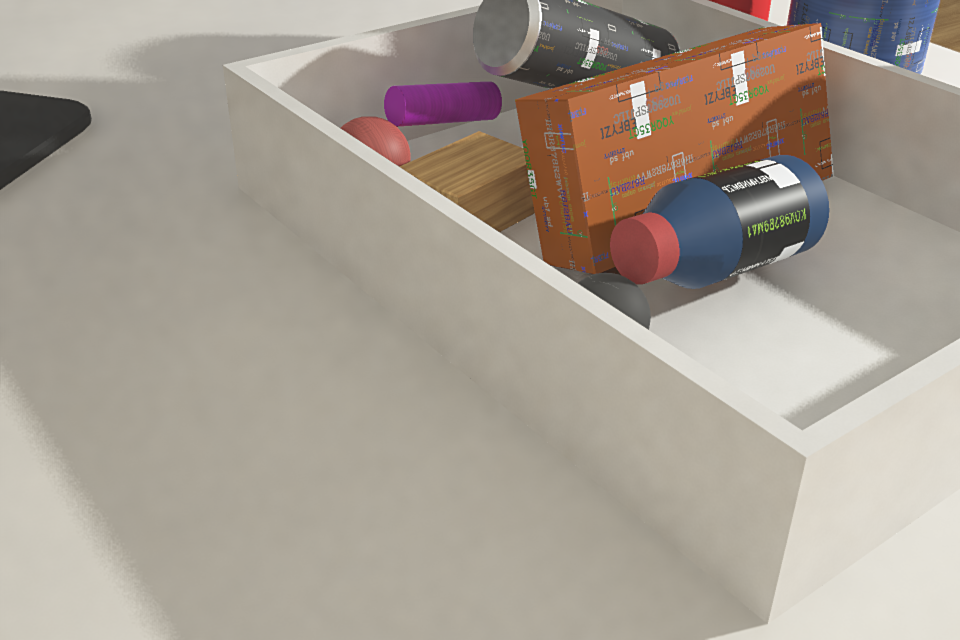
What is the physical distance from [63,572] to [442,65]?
1.307 feet

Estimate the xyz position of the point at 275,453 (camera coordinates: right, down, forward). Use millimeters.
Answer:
(-83, 54, 439)

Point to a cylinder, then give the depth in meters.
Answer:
(442,103), 0.613 meters

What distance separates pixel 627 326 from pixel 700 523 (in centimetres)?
7.4

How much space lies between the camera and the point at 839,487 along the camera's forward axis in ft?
1.154

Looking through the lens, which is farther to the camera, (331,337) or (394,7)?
(394,7)

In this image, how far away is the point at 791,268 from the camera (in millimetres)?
556

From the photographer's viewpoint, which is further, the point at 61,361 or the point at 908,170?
the point at 908,170

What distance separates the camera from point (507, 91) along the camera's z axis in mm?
713

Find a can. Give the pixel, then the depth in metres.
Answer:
(562, 40), 0.594 metres

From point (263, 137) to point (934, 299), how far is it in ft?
1.162

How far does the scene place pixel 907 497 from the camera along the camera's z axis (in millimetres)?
394

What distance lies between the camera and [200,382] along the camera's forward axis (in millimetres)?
478

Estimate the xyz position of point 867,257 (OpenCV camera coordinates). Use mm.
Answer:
(203, -33, 566)

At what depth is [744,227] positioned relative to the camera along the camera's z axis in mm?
483

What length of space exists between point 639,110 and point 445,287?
137mm

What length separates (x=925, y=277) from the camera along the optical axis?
549 mm

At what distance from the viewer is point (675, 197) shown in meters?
0.484
